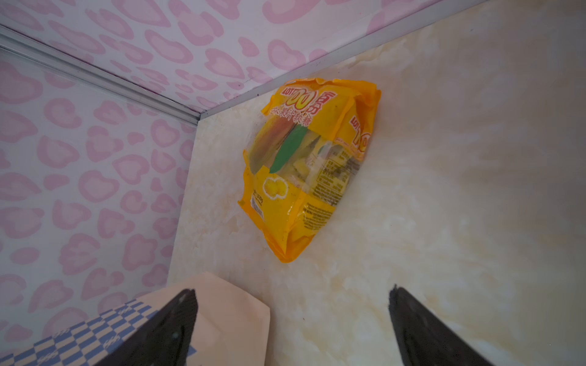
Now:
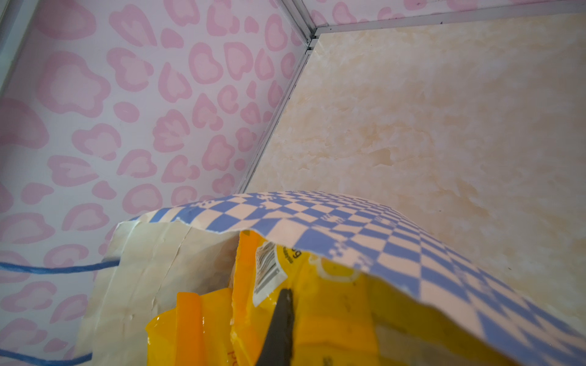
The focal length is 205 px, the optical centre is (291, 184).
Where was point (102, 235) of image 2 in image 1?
out of view
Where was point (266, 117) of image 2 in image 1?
[181, 199]
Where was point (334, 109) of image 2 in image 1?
[208, 186]
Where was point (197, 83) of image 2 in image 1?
[94, 203]
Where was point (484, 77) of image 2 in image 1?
hidden
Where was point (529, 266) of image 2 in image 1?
[312, 313]
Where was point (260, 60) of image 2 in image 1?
[156, 159]
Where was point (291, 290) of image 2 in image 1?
moved
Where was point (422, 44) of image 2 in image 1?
[244, 118]
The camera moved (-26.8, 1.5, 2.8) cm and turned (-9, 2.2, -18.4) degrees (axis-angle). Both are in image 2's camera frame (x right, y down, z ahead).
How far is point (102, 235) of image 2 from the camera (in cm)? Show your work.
In image 1: out of view, so can't triangulate
Estimated depth: about 41.8 cm
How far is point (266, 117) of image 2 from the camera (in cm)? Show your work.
In image 1: (181, 199)
Lens distortion: small
Corrected for the turn = (181, 199) rotated by (9, -2.2, 18.4) degrees = (175, 129)
Parallax in x = 175 - 266 = -91 px
Pixels from centre = 175 - 291 = -116 px
Depth = (focal length * move right - pixels from centre * move ahead) / parallax = (205 * (-26.8) - (-116) * 2.8) / (-91) = (-5494 - (-324.8)) / (-91) = -5169.2 / (-91) = 56.8 cm
